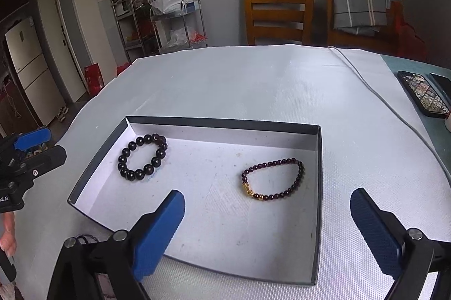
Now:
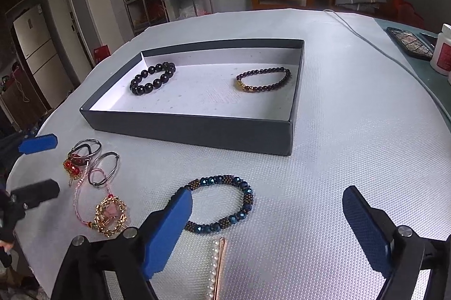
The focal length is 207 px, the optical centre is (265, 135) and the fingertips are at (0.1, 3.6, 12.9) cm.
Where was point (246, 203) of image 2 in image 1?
out of view
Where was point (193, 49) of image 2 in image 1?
[187, 123]
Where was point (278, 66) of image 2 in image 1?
[289, 156]
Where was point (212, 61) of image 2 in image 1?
[210, 138]
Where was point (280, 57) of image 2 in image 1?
[291, 141]
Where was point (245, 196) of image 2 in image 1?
out of view
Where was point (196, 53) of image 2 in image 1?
[191, 128]
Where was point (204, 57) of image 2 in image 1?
[200, 133]
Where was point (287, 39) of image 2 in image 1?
[299, 124]
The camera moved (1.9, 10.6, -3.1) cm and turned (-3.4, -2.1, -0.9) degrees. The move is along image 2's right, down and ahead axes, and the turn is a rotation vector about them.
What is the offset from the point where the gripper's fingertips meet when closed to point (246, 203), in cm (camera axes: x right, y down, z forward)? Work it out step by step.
In image 1: out of view, so can't triangulate
Depth by eye ≈ 14.5 cm
Right of the camera ≈ -1.4 cm
Down from the camera ≈ 5.0 cm
Offset = (right, down, depth) − fingertips = (-1.4, 5.0, 14.5) − (0.1, 3.6, 12.9) = (-1.5, 1.4, 1.6) cm
Would closing now pinch that exact spot? maybe
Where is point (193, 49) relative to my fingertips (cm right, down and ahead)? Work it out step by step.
In image 1: (187, 123)
Lens distortion: too large to triangulate
Depth by eye ≈ 29.5 cm
Right of the camera ≈ -11.6 cm
Down from the camera ≈ -13.8 cm
Offset = (right, down, depth) − fingertips = (-11.6, -13.8, 29.5) − (0.1, 3.6, 12.9) = (-11.7, -17.4, 16.6) cm
Would closing now pinch that exact spot? no
